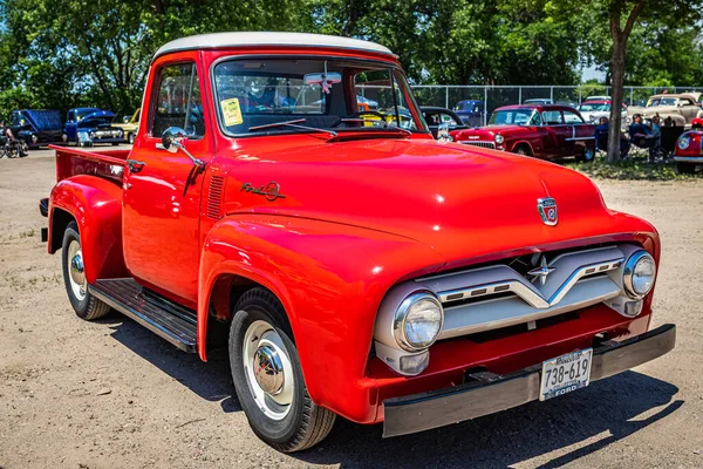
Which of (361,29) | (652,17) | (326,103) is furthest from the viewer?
(361,29)

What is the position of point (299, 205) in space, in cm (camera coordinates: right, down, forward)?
(-26, -14, 374)

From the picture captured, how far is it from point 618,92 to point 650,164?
202 cm

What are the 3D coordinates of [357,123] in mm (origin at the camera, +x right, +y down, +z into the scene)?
(41, -710, 4824)

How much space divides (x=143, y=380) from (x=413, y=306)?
2500mm

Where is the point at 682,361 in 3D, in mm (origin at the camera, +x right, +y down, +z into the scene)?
(2173, 835, 4938)

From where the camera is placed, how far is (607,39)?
45750 millimetres

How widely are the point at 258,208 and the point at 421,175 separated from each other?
0.92 metres

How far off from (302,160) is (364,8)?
37081mm

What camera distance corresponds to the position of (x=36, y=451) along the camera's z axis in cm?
382

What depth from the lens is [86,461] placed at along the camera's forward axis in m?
3.71

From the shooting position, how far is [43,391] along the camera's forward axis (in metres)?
4.66

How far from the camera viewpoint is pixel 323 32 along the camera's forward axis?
3806 cm

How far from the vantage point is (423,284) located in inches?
123

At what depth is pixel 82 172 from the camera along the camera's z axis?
645 centimetres

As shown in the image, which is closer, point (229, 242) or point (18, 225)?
point (229, 242)

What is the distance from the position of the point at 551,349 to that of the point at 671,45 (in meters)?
58.0

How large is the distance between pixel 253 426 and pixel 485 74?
4297 cm

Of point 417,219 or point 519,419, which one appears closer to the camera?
point 417,219

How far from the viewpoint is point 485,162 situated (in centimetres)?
370

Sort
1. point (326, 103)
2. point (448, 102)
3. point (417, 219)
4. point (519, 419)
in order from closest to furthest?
point (417, 219) → point (519, 419) → point (326, 103) → point (448, 102)

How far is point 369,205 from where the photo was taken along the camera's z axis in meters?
3.50

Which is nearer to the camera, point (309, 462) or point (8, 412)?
point (309, 462)
